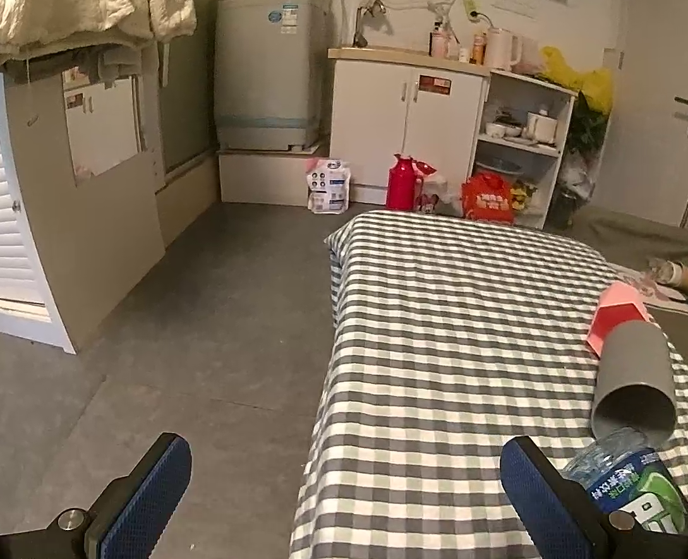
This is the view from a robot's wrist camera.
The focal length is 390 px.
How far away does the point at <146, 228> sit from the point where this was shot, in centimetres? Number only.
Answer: 129.2
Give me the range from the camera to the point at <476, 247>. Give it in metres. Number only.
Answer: 0.485
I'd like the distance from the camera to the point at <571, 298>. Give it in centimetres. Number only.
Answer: 40.4
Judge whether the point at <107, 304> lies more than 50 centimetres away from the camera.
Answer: yes
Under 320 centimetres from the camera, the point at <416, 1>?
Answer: yes
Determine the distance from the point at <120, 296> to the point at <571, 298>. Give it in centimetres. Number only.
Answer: 128.1
